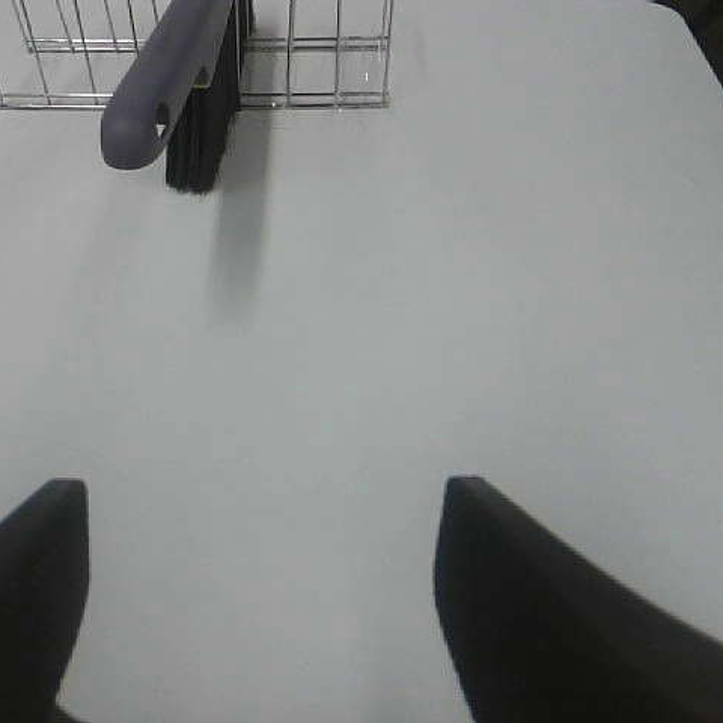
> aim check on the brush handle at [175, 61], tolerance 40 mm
no
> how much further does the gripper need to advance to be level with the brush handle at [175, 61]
29.6 cm
